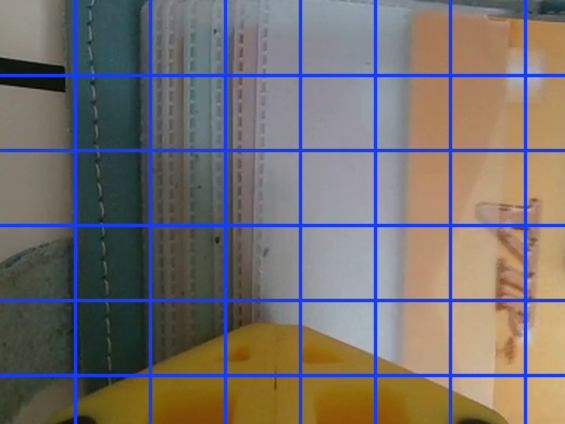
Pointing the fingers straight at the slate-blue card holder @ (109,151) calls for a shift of 2.5 cm left and 3.2 cm up.
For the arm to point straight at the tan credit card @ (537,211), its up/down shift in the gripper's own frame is 0.8 cm up.
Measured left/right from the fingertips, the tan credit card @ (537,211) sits 5.2 cm right.
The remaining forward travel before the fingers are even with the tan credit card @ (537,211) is 2.9 cm.
